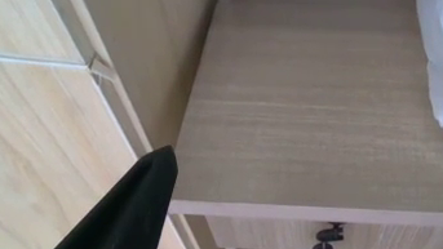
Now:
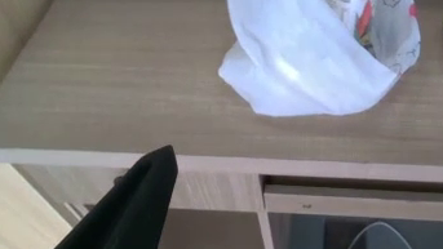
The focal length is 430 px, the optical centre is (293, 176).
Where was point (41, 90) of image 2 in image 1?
[230, 133]
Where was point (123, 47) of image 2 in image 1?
[303, 82]
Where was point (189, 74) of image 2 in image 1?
[386, 114]
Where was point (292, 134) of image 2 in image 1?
out of view
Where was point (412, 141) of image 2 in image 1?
out of view
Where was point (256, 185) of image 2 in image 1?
out of view
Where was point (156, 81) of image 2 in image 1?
[354, 123]
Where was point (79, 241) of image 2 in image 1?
on the gripper
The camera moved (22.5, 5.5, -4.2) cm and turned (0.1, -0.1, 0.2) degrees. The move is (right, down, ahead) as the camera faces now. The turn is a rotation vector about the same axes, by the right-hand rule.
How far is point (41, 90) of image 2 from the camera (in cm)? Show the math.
In image 1: (230, 133)
Lens distortion: small
With the camera's turn undone = (230, 133) rotated by (-0.1, 0.1, -0.2) degrees = (231, 134)
Disparity in x = 231 - 41 = 190 px
Pixels from centre = 231 - 293 = -62 px
Depth = (focal length × move right - pixels from centre × move ahead) / disparity = (430 × 22.5 - (-62) × (-4.2)) / 190 = (9675 - 260.4) / 190 = 9414.6 / 190 = 49.6 cm
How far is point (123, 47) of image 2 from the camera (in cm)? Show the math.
In image 1: (303, 82)
Lens distortion: small
With the camera's turn undone = (303, 82) rotated by (-0.1, 0.1, -0.2) degrees = (303, 83)
Disparity in x = 303 - 123 = 180 px
Pixels from centre = 303 - 293 = 10 px
Depth = (focal length × move right - pixels from centre × move ahead) / disparity = (430 × 22.5 - 10 × (-4.2)) / 180 = (9675 - (-42)) / 180 = 9717 / 180 = 54.0 cm
